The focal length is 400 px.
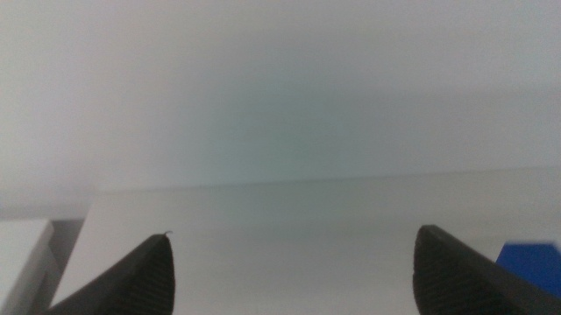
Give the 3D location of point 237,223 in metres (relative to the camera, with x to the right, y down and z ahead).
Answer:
(-0.073, 0.100, 0.620)

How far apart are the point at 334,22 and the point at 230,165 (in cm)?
28.6

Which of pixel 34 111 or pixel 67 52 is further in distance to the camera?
pixel 34 111

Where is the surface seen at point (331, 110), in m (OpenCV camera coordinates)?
(0.075, -0.079, 0.636)

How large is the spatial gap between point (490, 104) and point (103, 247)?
2.140 ft

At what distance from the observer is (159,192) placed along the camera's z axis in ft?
2.23

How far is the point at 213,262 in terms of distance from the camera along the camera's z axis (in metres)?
0.56

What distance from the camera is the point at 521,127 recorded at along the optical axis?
0.71 metres

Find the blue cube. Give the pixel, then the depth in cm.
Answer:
[530, 262], 37.0 cm

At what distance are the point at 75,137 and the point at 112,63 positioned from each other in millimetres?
142

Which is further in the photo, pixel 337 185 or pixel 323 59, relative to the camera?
pixel 337 185

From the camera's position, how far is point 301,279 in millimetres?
533

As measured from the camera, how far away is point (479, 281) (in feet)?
0.28

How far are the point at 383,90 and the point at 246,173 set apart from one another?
0.27 m

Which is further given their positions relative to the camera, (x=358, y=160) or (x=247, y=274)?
(x=358, y=160)

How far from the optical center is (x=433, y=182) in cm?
71.6

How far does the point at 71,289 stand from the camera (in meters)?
0.52

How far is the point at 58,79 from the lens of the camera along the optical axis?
55.2 cm
